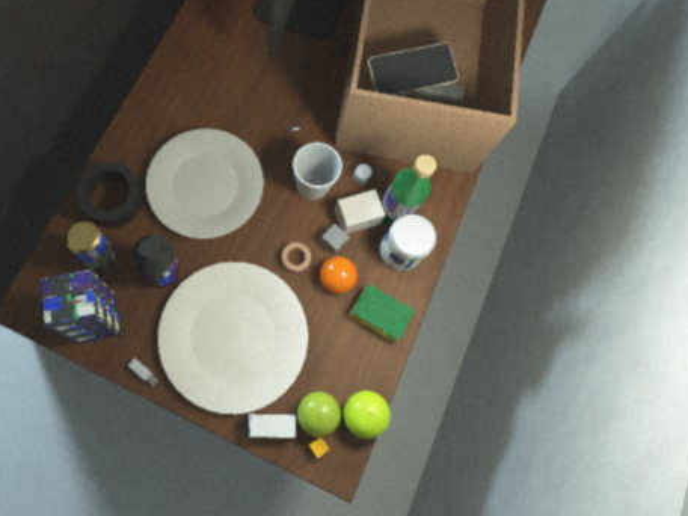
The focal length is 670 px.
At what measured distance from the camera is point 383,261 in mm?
1206

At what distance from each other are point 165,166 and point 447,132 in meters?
0.501

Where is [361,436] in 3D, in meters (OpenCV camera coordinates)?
(0.024, 0.276, 1.097)

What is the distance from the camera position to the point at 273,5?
997 mm

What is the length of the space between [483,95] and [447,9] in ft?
0.767

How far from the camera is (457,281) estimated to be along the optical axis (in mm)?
1894

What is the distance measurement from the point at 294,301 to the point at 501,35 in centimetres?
59.1

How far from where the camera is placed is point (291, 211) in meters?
1.213

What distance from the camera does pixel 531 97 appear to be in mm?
2065

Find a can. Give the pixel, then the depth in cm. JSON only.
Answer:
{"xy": [408, 242], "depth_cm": 111.1}

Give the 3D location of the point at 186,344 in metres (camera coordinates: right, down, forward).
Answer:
(-0.264, 0.145, 1.126)

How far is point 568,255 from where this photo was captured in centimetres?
139.3

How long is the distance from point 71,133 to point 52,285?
536 millimetres

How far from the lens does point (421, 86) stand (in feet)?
4.004

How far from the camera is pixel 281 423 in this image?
1.090 meters

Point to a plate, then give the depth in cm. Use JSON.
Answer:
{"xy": [233, 337], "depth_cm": 114.2}

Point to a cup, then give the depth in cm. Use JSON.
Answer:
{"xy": [316, 169], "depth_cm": 122.7}
